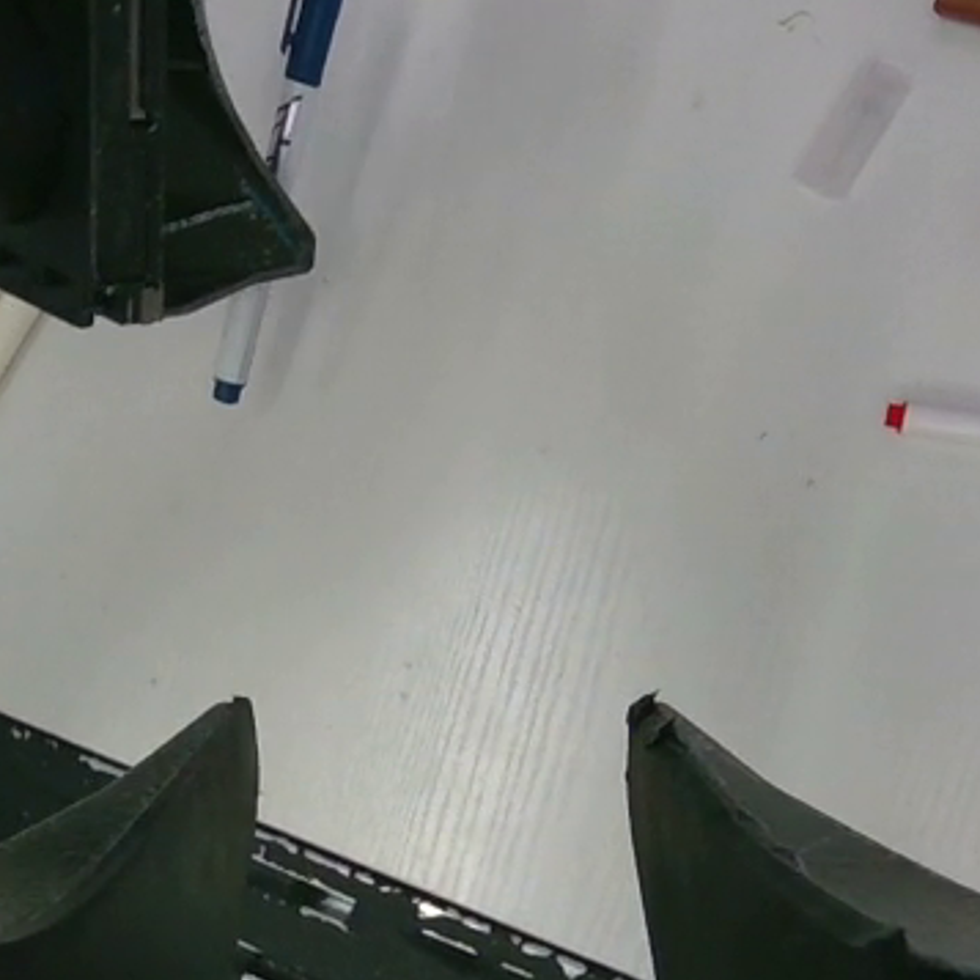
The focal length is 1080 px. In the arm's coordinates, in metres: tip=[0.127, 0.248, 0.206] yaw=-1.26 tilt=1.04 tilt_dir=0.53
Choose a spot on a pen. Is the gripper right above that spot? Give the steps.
Pen: at (907, 418)
Going straight down, the gripper lands at: (668, 712)
Error right in the image ≈ 0.073 m
Error up in the image ≈ 0.085 m
Image right, in the arm's axes = (cos(yaw), sin(yaw)) = (cos(-1.26), sin(-1.26)) = (0.306, -0.952)
Image up, in the arm's axes = (-sin(yaw), cos(yaw)) = (0.952, 0.306)
Move = error right * image right + error up * image up = 0.073 * (0.306, -0.952) + 0.085 * (0.952, 0.306) = (0.103, -0.043) m
Goal = tip + move = (0.127, 0.248) + (0.103, -0.043) = (0.230, 0.205) m
Distance to move = sqrt(0.103^2 + (-0.043)^2) = 0.112 m
Lined up (within 0.02 m)? 0.112 >= 0.02, so no
